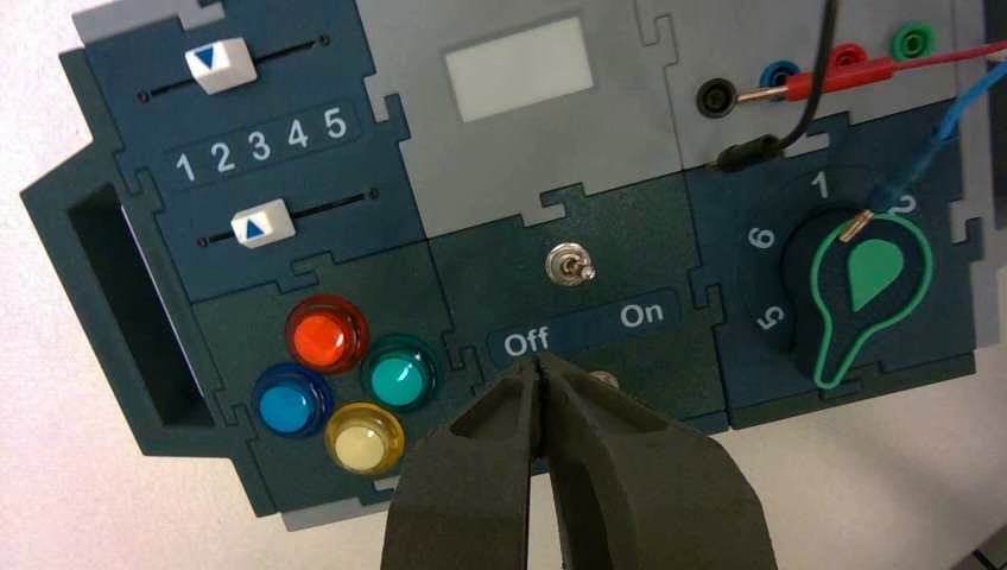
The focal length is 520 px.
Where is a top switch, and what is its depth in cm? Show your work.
Pixel: (221, 65)
Edge pixels: (193, 74), (249, 56)
Span in the image = sqrt((249 - 193)^2 + (74 - 56)^2) = 59 px
Actual span ≈ 1.9 cm
Distance from the camera = focal length * actual span / span in the image = 520 * 1.9 / 59 = 16.7 cm
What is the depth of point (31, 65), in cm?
20.5
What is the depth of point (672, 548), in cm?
6.9
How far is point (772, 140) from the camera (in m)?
0.149
